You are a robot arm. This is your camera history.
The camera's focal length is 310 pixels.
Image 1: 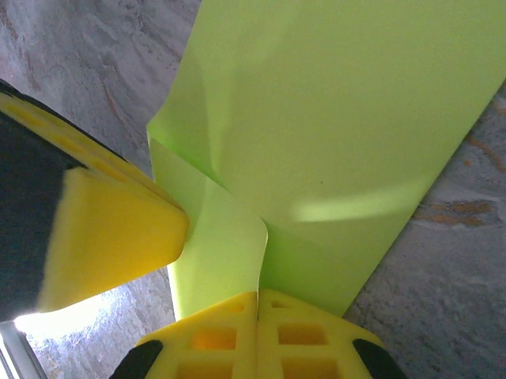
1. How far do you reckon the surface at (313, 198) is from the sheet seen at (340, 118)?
~22mm.
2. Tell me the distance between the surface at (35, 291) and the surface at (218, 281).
~50mm.
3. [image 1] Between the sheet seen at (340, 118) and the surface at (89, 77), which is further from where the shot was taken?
The surface at (89, 77).
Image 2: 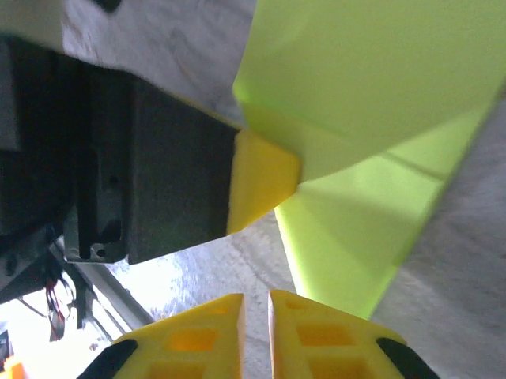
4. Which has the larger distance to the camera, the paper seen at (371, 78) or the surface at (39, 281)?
The surface at (39, 281).
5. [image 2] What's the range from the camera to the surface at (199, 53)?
~156mm.
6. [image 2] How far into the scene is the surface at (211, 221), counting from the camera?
~102mm.
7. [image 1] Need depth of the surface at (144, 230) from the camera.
~84mm.
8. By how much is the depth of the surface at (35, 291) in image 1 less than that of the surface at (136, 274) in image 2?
174mm.
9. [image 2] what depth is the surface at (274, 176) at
~113mm.
